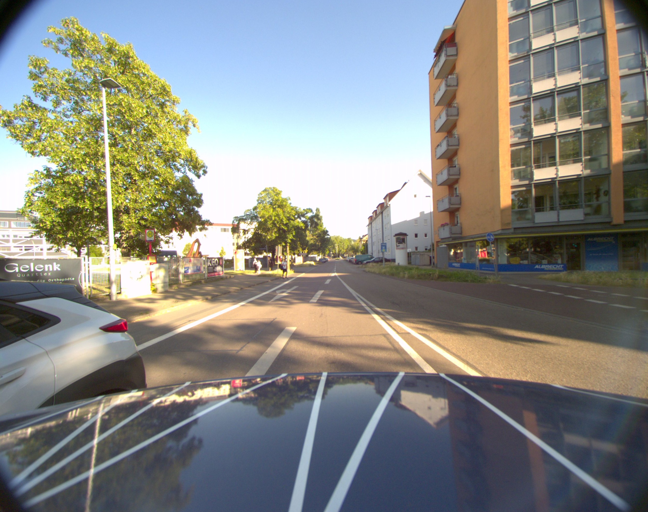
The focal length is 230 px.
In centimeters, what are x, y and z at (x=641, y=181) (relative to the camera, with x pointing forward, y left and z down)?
(1368, -1902, -464)

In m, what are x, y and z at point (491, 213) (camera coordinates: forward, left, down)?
(17.06, -12.45, -3.36)

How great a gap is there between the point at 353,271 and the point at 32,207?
23.6 meters

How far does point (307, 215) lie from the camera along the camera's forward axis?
975 inches

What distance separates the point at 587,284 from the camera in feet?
35.8

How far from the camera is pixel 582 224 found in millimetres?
13749

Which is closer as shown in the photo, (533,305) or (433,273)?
(533,305)

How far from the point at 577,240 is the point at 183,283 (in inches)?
991

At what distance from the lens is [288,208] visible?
24.8 metres

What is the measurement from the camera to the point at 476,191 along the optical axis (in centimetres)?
1877

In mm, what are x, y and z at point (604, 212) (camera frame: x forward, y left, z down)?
(13732, -16859, -2766)

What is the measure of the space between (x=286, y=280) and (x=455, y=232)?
15990mm

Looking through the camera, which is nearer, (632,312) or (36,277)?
(632,312)

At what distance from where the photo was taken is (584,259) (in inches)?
579

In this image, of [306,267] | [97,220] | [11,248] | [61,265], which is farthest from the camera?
[11,248]

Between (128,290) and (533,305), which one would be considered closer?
(533,305)

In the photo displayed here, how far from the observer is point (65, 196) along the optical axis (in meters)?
10.3

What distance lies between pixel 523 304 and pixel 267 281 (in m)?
14.9

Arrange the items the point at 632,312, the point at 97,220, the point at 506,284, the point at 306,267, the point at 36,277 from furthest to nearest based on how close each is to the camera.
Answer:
1. the point at 306,267
2. the point at 97,220
3. the point at 506,284
4. the point at 36,277
5. the point at 632,312

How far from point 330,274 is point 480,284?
1320 cm

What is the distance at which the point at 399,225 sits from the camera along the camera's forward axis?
47115 mm

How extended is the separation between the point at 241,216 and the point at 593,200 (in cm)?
4291

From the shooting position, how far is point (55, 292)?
7629mm
